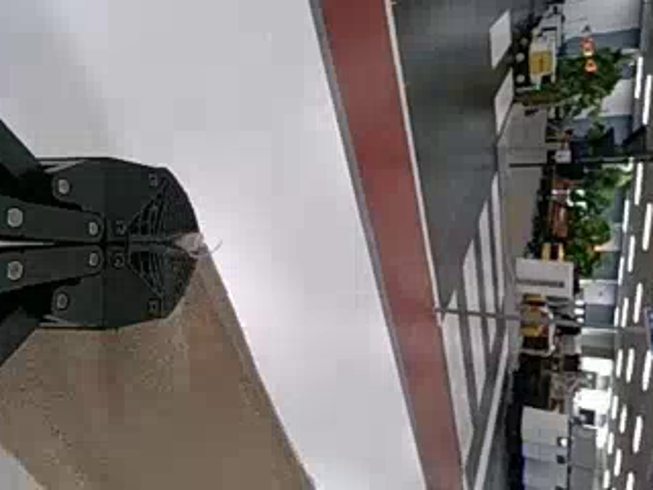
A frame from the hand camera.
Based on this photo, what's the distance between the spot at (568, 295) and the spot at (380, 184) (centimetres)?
575.7 cm
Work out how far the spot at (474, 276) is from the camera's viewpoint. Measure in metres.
5.290 m
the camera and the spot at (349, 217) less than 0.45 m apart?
no
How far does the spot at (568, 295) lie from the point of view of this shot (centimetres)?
713.6 cm
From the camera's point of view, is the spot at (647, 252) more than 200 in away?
yes
